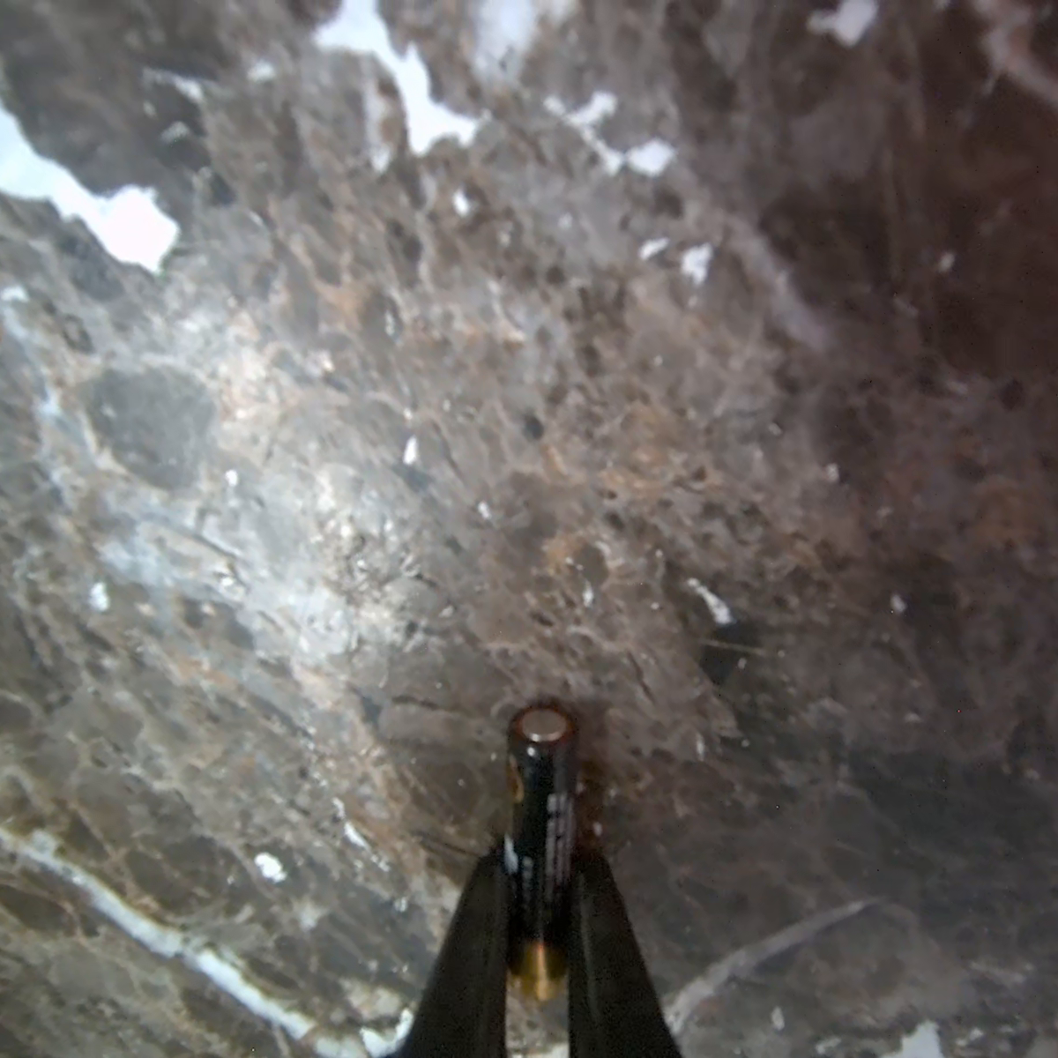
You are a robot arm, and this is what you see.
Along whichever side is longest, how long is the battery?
4.5 cm
